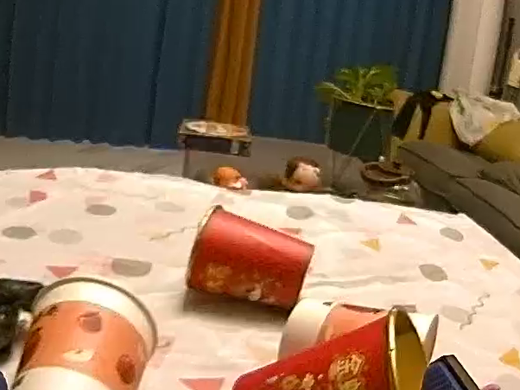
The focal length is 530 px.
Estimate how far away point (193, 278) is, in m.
0.376
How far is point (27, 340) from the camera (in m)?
0.238
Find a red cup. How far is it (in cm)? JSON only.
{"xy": [248, 260], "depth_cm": 36.9}
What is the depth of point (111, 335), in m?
0.238
